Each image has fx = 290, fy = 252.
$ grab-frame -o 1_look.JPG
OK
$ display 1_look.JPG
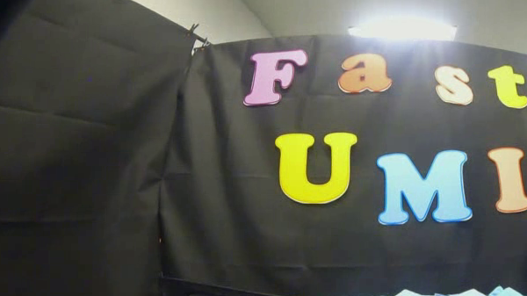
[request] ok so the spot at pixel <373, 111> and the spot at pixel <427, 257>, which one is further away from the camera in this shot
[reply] The spot at pixel <373, 111>.
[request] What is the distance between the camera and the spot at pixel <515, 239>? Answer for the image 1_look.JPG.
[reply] 26.9 in.
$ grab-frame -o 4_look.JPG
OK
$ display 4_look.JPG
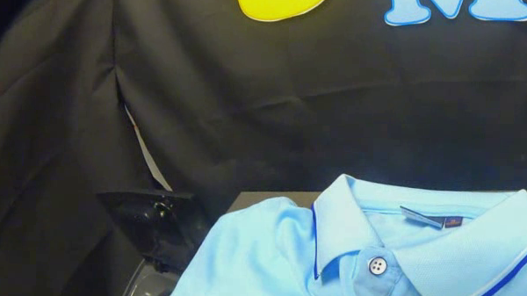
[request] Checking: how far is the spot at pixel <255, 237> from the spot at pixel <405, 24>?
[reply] 25.8 in.
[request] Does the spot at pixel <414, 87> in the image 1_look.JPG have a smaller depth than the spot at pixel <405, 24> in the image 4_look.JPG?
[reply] No.
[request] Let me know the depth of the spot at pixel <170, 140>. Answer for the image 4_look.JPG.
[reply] 39.5 in.
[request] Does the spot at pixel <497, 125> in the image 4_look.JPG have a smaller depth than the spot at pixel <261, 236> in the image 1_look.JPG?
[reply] Yes.
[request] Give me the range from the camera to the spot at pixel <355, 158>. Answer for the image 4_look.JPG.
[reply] 32.6 in.
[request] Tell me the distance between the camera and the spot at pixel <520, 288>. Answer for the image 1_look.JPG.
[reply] 24.0 in.
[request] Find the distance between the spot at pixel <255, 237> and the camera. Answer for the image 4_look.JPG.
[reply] 8.8 in.
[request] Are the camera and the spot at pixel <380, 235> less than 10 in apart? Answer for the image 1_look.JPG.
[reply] No.
